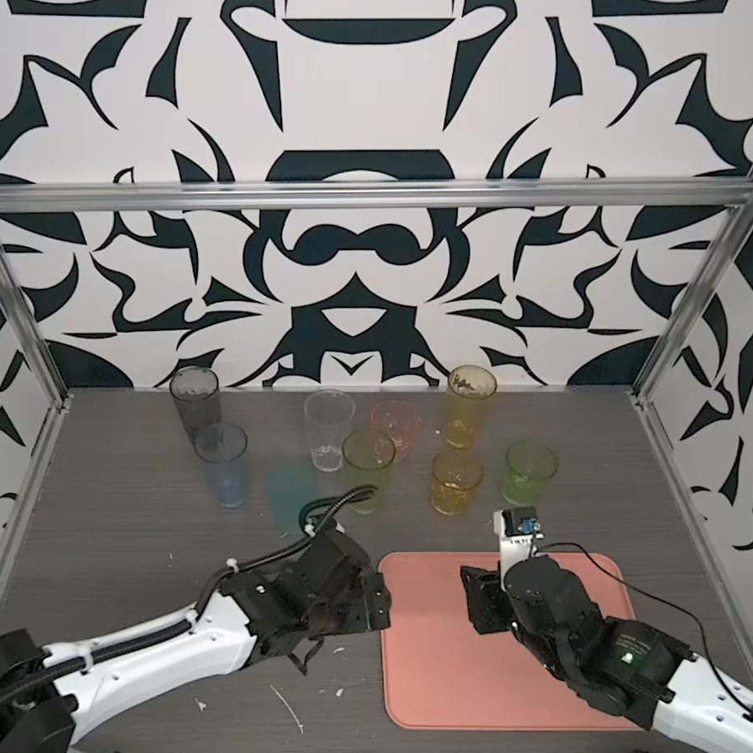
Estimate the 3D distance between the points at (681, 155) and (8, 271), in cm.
109.0
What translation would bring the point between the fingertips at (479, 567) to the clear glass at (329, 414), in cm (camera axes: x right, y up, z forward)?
-19.4, 21.4, 22.7
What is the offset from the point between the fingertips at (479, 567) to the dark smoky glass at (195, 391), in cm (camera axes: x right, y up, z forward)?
-43.4, 26.1, 31.3
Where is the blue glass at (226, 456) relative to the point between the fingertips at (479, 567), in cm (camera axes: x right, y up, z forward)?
-35.3, 14.4, 15.0
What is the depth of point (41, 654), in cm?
45.8
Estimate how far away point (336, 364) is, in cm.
123.9
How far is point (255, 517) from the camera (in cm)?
105.1
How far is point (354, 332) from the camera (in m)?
1.19
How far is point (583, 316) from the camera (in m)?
1.16
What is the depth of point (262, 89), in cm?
85.4
